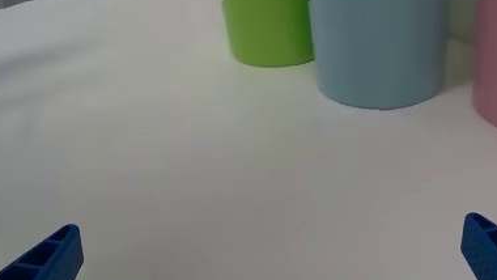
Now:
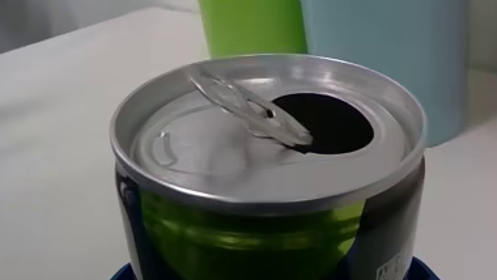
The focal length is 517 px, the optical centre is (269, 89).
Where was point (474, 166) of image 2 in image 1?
[442, 125]
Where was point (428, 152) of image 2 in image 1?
[406, 111]
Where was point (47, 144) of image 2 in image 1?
[80, 89]
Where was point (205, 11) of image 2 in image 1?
out of view
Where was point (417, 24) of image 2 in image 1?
[403, 4]
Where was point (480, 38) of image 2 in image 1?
[465, 13]
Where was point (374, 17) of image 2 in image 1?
out of view
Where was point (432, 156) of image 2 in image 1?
[409, 115]
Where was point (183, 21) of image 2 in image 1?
out of view
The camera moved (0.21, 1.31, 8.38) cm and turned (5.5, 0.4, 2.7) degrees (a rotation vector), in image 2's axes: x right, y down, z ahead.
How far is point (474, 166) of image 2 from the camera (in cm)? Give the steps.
In image 1: (442, 125)
Lens distortion: small
Corrected for the turn = (442, 125) rotated by (-5.5, -0.4, -2.7) degrees = (442, 167)
Parallax in x = 442 - 474 = -32 px
Pixels from centre = 442 - 269 = 173 px
Depth = (focal length × move right - pixels from centre × move ahead) / parallax = (517 × 0.21 - 173 × 8.38) / (-32) = (108.57 - 1449.74) / (-32) = -1341.17 / (-32) = 41.9 cm
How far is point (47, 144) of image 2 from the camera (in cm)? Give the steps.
In image 1: (80, 89)
Lens distortion: small
Corrected for the turn = (80, 89) rotated by (-5.5, -0.4, -2.7) degrees = (76, 148)
Parallax in x = 76 - 47 = 29 px
Pixels from centre = 76 - 269 = -193 px
Depth = (focal length × move right - pixels from centre × move ahead) / parallax = (517 × 0.21 - (-193) × 8.38) / 29 = (108.57 - (-1617.34)) / 29 = 1725.91 / 29 = 59.5 cm
